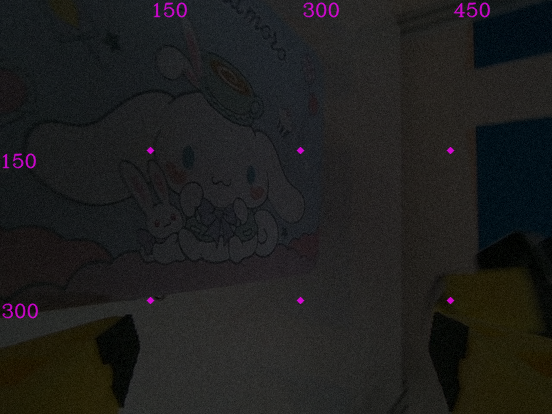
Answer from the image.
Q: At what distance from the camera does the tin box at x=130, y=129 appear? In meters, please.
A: 0.099 metres
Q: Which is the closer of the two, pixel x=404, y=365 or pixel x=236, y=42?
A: pixel x=236, y=42
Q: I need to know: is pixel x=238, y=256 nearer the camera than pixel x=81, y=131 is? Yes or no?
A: no
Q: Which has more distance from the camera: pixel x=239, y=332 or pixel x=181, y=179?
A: pixel x=239, y=332
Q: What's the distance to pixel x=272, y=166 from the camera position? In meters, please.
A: 0.159 metres
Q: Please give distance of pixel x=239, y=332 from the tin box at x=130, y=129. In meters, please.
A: 0.191 metres
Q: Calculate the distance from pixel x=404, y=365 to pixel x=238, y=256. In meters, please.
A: 0.658 metres
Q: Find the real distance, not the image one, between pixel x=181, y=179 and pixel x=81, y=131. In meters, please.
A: 0.035 metres
